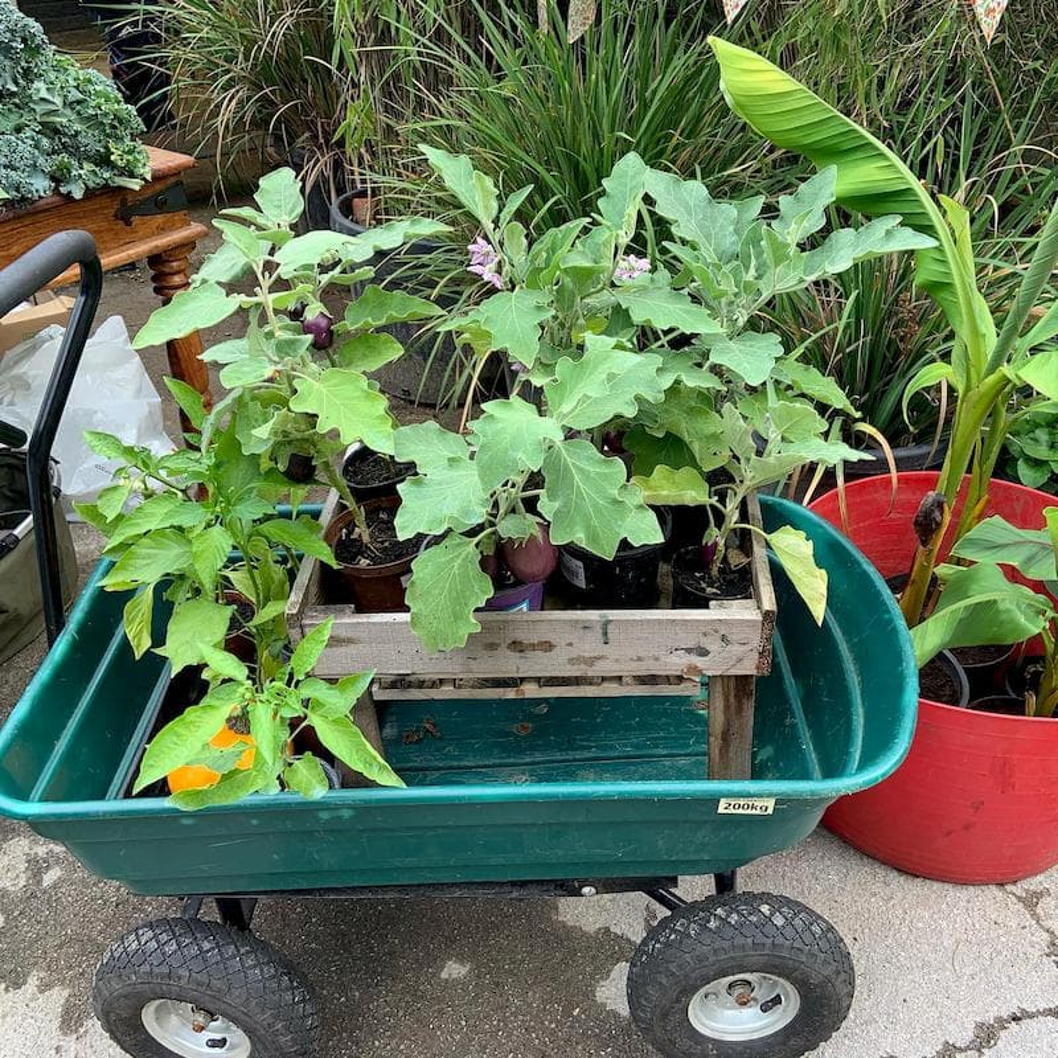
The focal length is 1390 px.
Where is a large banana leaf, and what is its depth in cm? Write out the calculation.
Position in the image: (857, 177)
Opposite edges: (717, 37), (992, 341)
Size in pixels = √((992 - 717)² + (341 - 37)²) = 410 px
Real size ≈ 52.6 cm
Depth = focal length · real size / size in pixels = 1390 · 52.6 / 410 = 178.3 cm
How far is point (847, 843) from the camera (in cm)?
204.4
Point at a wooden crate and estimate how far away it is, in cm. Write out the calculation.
Position in the image: (565, 651)
Opposite edges: (291, 635), (767, 663)
Size in pixels = √((767 - 291)² + (663 - 635)²) = 477 px
Real size ≈ 55.2 cm
Depth = focal length · real size / size in pixels = 1390 · 55.2 / 477 = 160.9 cm
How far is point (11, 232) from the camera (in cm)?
225.8
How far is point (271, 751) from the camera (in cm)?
143.7
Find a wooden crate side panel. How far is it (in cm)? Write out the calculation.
Position in the image: (548, 646)
Opposite edges: (302, 630), (758, 642)
Size in pixels = √((758 - 302)² + (642 - 630)²) = 456 px
Real size ≈ 52.5 cm
Depth = focal length · real size / size in pixels = 1390 · 52.5 / 456 = 160.0 cm
